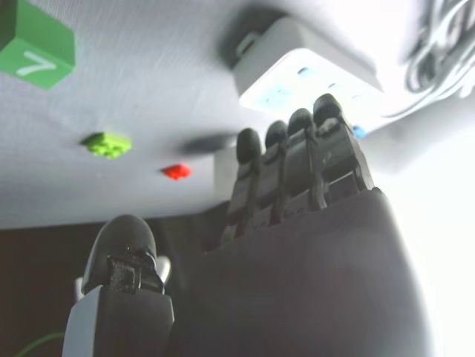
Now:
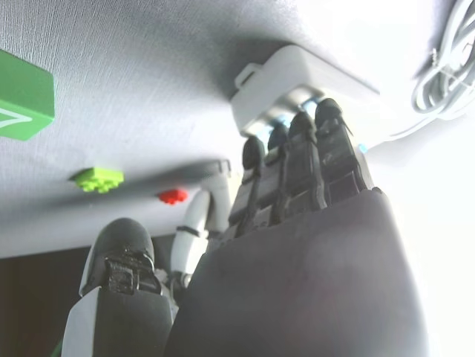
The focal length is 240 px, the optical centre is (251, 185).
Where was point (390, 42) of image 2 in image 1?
[382, 19]
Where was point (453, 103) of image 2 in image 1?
[443, 81]
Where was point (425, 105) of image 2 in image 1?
[418, 85]
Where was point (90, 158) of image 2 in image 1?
[101, 122]
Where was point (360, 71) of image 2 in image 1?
[354, 47]
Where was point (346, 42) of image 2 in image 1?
[340, 15]
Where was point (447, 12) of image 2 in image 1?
out of view
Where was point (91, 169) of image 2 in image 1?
[102, 134]
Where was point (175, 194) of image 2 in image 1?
[179, 169]
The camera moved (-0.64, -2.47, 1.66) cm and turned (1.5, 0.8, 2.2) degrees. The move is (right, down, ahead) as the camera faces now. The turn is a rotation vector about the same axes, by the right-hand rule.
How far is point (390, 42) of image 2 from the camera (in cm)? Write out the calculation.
Match in image 1: (382, 19)
Lens distortion: small
Corrected for the turn = (382, 19) rotated by (-1.5, -0.8, -2.2) degrees = (369, 25)
Disparity in x = 369 - 390 = -21 px
Pixels from centre = 369 - 251 = 118 px
Depth = (focal length * move right - pixels from centre * move ahead) / disparity = (240 * (-0.64) - 118 * 1.66) / (-21) = (-153.6 - 195.88) / (-21) = -349.48 / (-21) = 16.6 cm
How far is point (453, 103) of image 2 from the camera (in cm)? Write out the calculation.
Match in image 1: (443, 81)
Lens distortion: small
Corrected for the turn = (443, 81) rotated by (-1.5, -0.8, -2.2) degrees = (432, 82)
Disparity in x = 432 - 453 = -21 px
Pixels from centre = 432 - 251 = 181 px
Depth = (focal length * move right - pixels from centre * move ahead) / disparity = (240 * (-0.64) - 181 * 1.66) / (-21) = (-153.6 - 300.46) / (-21) = -454.06 / (-21) = 21.6 cm
